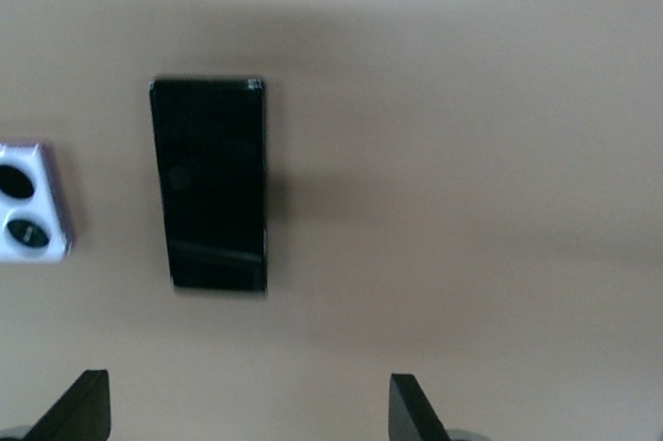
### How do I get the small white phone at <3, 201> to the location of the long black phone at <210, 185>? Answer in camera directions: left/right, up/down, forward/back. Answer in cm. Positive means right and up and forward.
(+14.5, +1.1, -0.9)

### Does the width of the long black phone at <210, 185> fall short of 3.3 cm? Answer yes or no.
no

